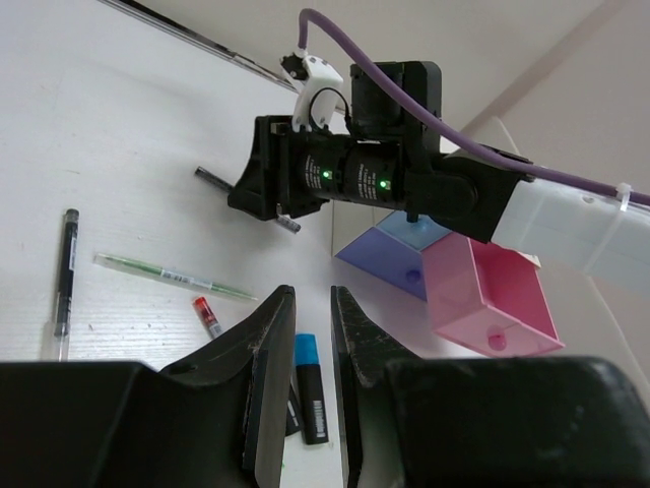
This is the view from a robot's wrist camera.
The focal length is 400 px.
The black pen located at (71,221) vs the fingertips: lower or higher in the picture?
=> higher
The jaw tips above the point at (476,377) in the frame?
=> yes
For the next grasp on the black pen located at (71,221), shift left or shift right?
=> left
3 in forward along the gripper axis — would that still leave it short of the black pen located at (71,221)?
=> yes
